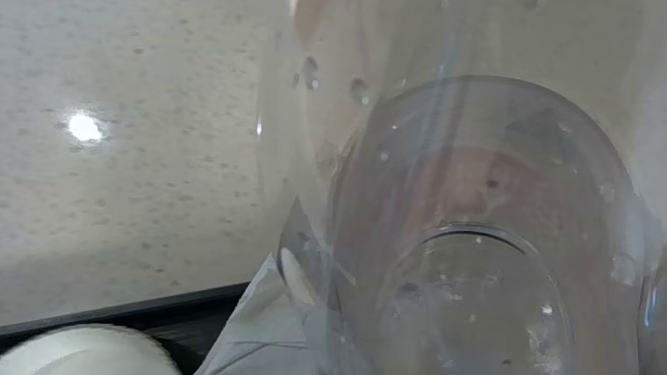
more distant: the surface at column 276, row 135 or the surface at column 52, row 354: The surface at column 276, row 135
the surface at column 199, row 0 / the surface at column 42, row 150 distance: 103 mm
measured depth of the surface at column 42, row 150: 286 mm
